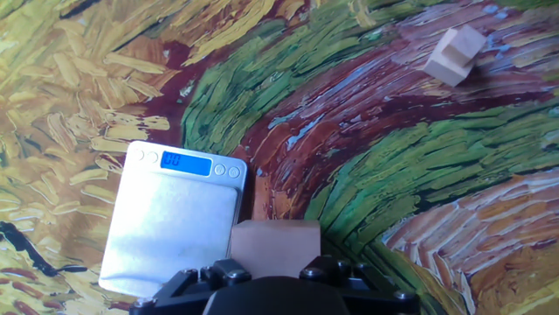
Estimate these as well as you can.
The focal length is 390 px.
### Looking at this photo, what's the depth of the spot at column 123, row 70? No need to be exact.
Seen from the camera, the spot at column 123, row 70 lies at a depth of 0.35 m.

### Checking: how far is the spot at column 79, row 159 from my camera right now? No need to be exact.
The distance from the camera to the spot at column 79, row 159 is 0.35 m.

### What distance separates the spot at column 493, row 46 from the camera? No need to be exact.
Along the camera's viewing axis, the spot at column 493, row 46 is 0.33 m out.

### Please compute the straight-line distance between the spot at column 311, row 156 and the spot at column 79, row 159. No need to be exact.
The distance from the spot at column 311, row 156 to the spot at column 79, row 159 is 0.20 m.

